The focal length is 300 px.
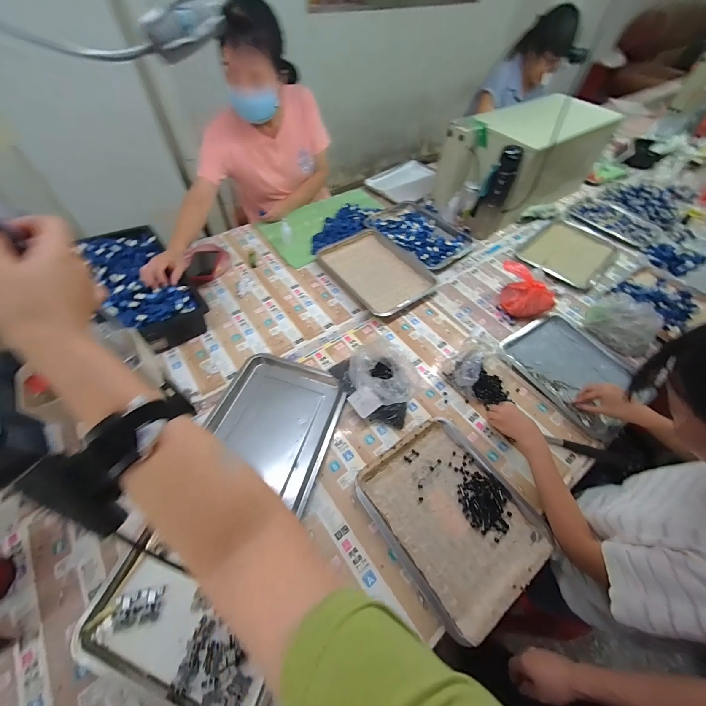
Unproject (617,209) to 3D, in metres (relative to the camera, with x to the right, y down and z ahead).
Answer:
(1.031, -0.561, 1.158)

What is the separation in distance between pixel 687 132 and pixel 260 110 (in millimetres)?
1880

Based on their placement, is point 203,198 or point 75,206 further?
point 75,206

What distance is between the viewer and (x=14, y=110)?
96.4 centimetres

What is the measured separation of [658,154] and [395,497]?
1.90 metres

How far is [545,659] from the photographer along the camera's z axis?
1.469 ft

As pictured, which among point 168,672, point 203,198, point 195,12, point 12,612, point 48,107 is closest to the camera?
point 195,12

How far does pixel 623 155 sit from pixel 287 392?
1.95m

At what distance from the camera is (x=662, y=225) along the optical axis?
110.1 cm

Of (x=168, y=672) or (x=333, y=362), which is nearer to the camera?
(x=168, y=672)

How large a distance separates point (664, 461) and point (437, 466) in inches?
38.41

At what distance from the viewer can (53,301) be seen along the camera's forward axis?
8.64 inches

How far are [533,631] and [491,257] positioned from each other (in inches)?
40.73

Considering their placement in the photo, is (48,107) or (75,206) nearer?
(48,107)

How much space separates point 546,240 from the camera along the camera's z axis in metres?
1.04

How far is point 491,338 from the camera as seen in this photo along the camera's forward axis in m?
0.81

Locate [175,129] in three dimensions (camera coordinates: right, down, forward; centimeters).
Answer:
(-83.1, -104.4, 138.8)

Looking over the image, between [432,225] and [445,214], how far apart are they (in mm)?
95

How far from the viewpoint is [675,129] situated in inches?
54.07

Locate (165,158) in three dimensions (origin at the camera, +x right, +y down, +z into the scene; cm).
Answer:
(-88.9, -92.1, 140.7)

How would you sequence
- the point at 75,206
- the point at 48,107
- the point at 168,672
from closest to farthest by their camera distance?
1. the point at 168,672
2. the point at 48,107
3. the point at 75,206

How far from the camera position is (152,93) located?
49.62 inches

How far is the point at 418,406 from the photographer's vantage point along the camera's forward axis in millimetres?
698
